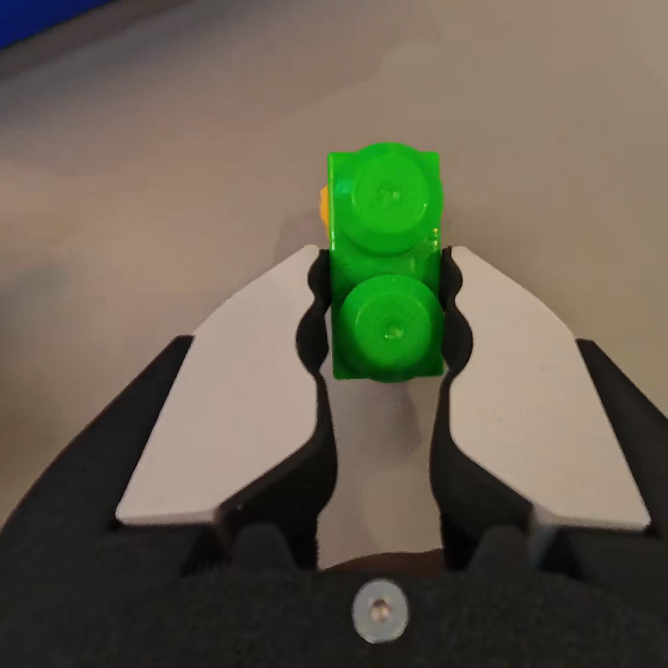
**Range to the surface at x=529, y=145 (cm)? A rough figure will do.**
About 20 centimeters

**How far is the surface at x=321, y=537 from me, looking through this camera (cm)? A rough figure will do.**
About 21 centimeters

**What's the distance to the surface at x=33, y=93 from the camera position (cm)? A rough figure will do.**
About 24 centimeters

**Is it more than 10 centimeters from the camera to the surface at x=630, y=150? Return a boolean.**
True

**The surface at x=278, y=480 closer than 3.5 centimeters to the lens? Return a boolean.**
False

